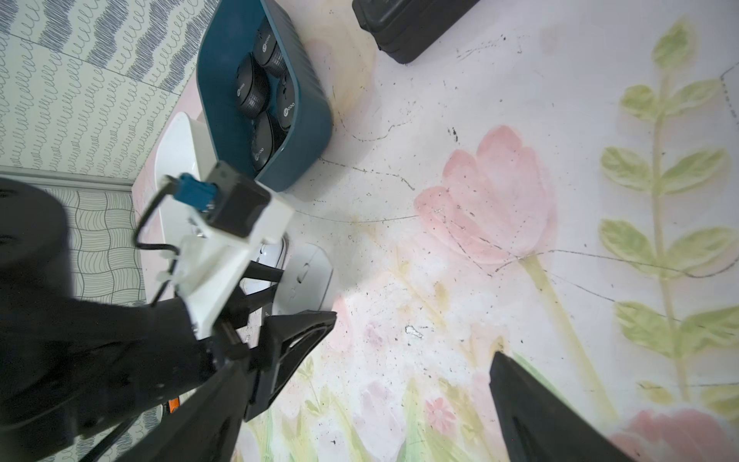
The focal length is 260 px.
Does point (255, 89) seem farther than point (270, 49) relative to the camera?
Yes

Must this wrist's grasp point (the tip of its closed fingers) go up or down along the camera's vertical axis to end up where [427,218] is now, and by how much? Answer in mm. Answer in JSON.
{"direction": "up", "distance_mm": 58}

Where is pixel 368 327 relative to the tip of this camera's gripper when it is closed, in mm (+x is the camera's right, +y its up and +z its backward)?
(3, -52, -187)

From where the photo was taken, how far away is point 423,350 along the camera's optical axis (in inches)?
9.66

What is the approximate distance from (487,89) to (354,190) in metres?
0.15

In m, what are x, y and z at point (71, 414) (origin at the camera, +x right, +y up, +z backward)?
(-0.137, -0.082, -0.121)

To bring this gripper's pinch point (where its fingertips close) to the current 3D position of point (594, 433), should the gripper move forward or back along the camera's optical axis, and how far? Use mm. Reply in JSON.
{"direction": "back", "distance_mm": 34}

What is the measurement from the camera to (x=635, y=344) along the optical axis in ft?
0.54

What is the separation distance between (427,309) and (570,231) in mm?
126

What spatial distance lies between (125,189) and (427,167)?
964mm

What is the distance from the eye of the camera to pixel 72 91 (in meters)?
0.52

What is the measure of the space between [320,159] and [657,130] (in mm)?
288

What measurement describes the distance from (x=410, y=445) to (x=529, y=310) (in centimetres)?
17.2

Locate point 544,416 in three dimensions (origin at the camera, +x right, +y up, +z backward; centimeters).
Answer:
(4.7, -4.7, -6.8)

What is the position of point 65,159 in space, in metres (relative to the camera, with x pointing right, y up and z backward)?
(-0.759, 0.156, -0.654)

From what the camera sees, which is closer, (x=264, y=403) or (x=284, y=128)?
(x=264, y=403)

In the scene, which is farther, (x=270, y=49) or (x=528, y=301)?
(x=270, y=49)

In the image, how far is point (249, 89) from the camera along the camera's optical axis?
0.36m

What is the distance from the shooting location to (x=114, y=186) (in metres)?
0.77

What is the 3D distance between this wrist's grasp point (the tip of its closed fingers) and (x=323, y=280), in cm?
13.4

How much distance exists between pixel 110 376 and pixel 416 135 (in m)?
0.26

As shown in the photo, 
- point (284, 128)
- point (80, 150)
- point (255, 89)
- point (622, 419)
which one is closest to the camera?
point (622, 419)

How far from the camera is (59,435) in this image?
0.12 metres

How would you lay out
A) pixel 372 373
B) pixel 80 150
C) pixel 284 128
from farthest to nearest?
1. pixel 80 150
2. pixel 284 128
3. pixel 372 373

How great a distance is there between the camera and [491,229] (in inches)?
8.34

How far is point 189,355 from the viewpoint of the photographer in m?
0.16

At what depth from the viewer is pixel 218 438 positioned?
0.266ft
